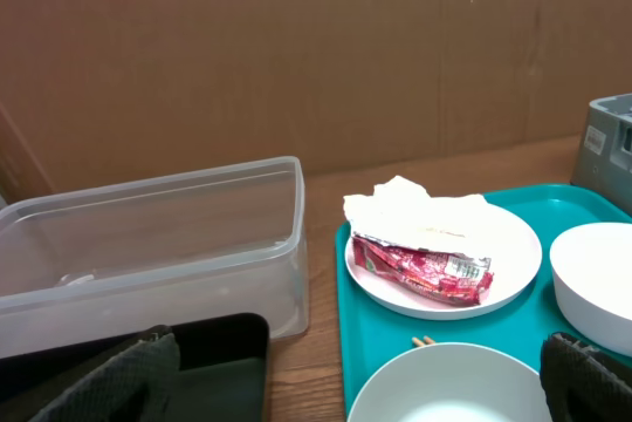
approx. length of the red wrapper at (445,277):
122 millimetres
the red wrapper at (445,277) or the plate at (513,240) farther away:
the plate
